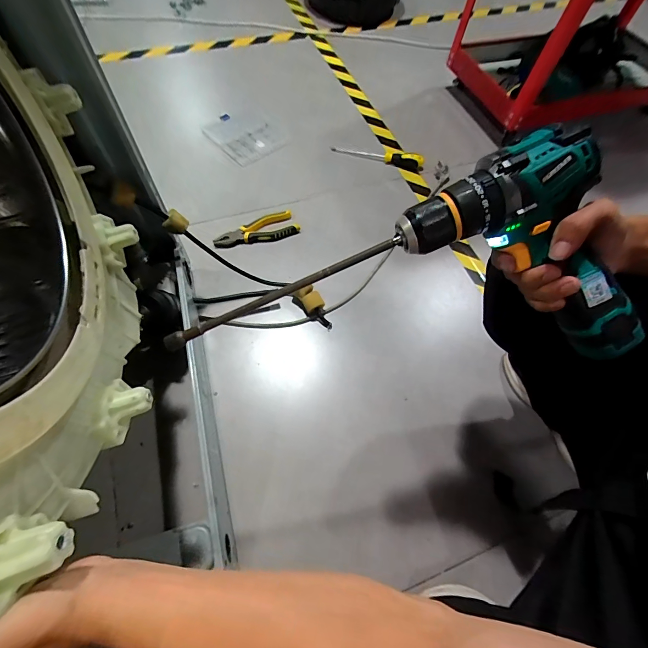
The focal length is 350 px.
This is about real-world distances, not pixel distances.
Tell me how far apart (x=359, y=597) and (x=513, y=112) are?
1.084 metres

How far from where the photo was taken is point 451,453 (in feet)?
1.986

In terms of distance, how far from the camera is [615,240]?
295 mm

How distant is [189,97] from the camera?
1.028 metres

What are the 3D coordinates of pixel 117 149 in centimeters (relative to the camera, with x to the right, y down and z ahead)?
(-28.9, -24.5, 49.0)

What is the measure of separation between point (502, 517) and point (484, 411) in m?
0.171

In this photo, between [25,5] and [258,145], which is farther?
[258,145]

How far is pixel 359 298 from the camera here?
2.388 feet

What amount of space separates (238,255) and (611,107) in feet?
3.784

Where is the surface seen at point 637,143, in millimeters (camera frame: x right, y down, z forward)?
(913, -525, 1019)

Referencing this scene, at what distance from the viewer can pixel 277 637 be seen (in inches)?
8.42

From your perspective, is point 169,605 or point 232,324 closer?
point 169,605

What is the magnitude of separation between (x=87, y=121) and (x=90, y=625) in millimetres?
535

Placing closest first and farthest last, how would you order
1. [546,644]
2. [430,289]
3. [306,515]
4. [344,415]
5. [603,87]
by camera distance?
[546,644]
[306,515]
[344,415]
[430,289]
[603,87]

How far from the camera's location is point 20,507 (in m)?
0.215

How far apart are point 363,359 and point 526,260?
409 millimetres

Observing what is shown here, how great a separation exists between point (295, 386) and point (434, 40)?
1269 millimetres

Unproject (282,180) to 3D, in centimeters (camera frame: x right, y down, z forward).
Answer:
(-11.1, -38.6, 94.0)

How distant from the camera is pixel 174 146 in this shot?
0.887m

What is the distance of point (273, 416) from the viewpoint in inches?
24.81

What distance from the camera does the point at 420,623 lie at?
0.230 m

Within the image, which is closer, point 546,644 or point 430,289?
point 546,644

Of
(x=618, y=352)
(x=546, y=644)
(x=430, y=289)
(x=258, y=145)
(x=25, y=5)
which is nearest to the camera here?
(x=546, y=644)
